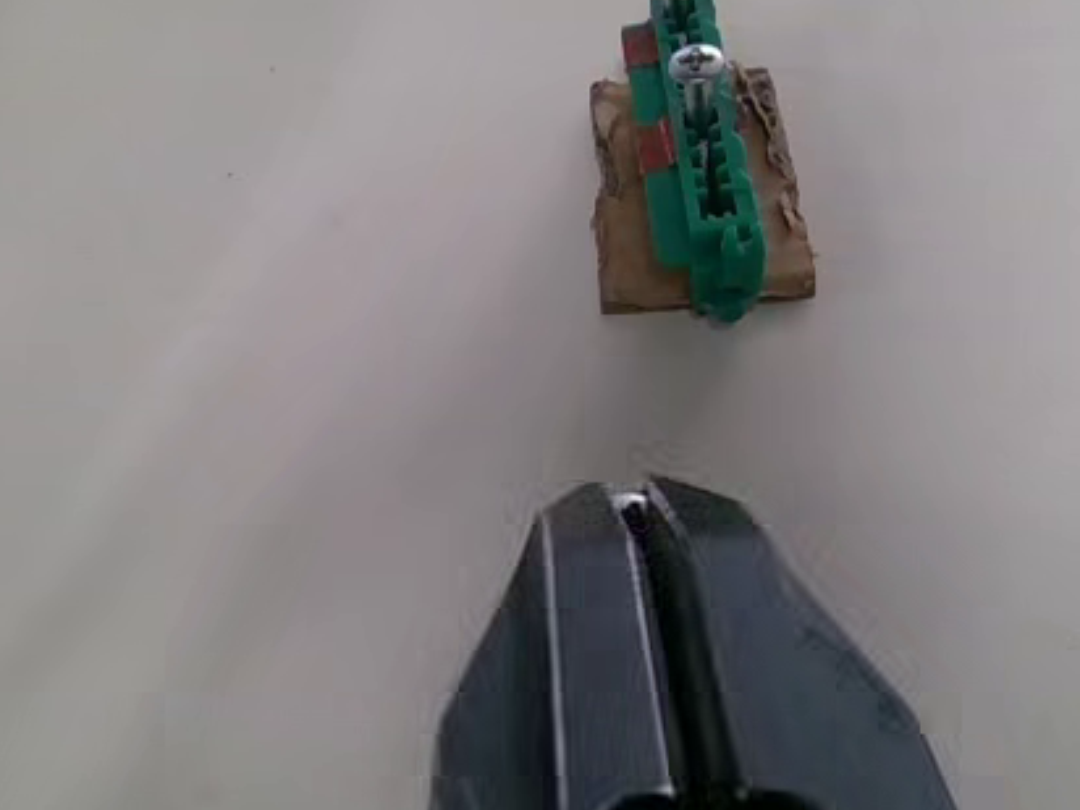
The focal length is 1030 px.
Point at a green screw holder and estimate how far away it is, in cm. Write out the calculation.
Position in the image: (701, 200)
Edges: (642, 167), (742, 146)
Size in the image = sqrt((742 - 642)**2 + (167 - 146)**2) = 102 px
True size ~ 1.3 cm
Distance = focal length * true size / size in the image = 1030 * 1.3 / 102 = 13.1 cm
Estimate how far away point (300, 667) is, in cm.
10.8
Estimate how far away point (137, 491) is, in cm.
12.2
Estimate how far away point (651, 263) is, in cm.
12.9
